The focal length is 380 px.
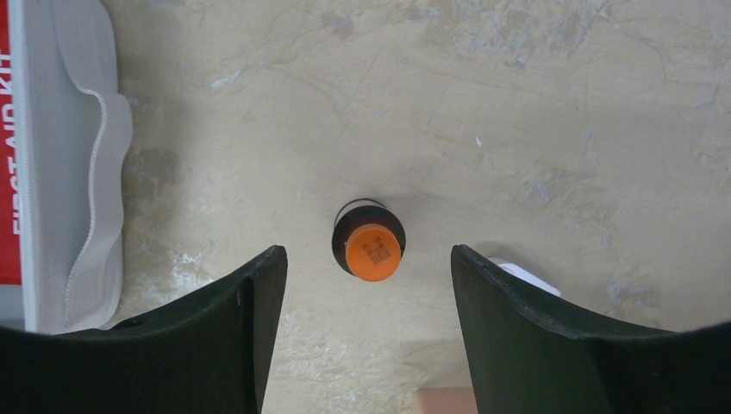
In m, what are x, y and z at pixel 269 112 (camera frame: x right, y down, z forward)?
(-0.076, -0.074, 0.274)

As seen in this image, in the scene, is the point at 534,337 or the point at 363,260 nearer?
the point at 534,337

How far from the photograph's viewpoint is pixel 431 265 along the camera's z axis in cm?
29.7

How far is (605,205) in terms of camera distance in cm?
30.4

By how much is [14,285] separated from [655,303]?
50.1 cm

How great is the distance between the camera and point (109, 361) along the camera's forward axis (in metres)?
0.050

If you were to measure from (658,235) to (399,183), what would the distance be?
0.736 feet

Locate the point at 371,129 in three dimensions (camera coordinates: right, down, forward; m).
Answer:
(0.000, -0.063, 0.282)

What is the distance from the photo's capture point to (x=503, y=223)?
0.298 metres

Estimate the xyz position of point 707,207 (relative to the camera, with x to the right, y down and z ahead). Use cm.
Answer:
(28.3, -0.5, 31.2)

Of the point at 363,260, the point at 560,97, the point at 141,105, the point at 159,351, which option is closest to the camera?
the point at 159,351

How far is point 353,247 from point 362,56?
15.7 cm

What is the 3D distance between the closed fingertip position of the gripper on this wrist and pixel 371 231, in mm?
42

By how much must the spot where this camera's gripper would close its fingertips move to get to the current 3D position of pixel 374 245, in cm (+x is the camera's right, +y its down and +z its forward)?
(0.3, 0.1, 4.2)

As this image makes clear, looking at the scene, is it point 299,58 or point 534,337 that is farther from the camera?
point 299,58

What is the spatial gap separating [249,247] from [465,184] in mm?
173

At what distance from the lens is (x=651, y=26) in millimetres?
291

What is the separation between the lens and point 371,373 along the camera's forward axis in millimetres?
303

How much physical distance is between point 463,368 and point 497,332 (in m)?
0.239

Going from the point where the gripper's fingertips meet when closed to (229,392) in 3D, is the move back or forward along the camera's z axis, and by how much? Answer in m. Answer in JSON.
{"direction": "back", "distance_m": 0.061}

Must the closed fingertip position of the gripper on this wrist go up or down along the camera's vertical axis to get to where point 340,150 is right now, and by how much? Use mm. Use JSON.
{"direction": "up", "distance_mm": 62}

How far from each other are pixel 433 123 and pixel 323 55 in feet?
0.313

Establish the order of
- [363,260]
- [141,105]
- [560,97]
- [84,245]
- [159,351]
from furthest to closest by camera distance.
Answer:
1. [560,97]
2. [141,105]
3. [84,245]
4. [363,260]
5. [159,351]

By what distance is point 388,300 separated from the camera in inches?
11.69

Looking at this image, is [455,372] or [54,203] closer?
[54,203]

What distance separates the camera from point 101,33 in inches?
9.34

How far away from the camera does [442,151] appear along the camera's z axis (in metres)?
0.288
